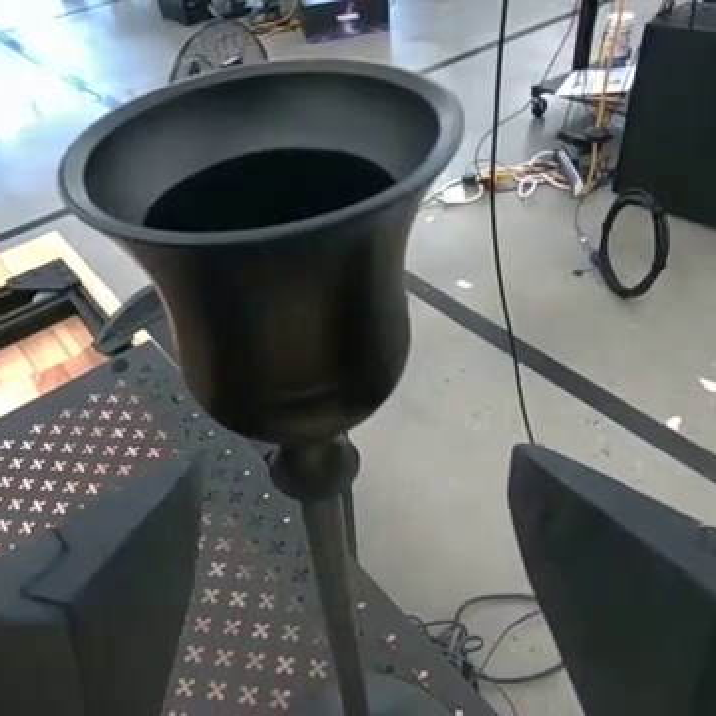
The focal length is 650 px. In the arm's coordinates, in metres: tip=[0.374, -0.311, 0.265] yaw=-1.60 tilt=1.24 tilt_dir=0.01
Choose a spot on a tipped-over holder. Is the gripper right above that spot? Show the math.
Tipped-over holder: pixel (255, 176)
Where the gripper would land: (364, 473)
Offset right in the picture ≈ -0.014 m
Offset up in the picture ≈ 0.029 m
Picture right, in the arm's axes = (cos(yaw), sin(yaw)) = (cos(-1.60), sin(-1.60)) = (-0.029, -1.000)
Picture up, in the arm's axes = (-sin(yaw), cos(yaw)) = (1.000, -0.029)
Move = offset right × picture right + offset up × picture up = -0.014 × (-0.029, -1.000) + 0.029 × (1.000, -0.029) = (0.029, 0.013) m
New position = tip + move = (0.374, -0.311) + (0.029, 0.013) = (0.403, -0.298) m
Distance to move = √(0.029² + 0.013²) = 0.032 m
Lined up (within 0.02 m)? 0.032 ≥ 0.02, so no
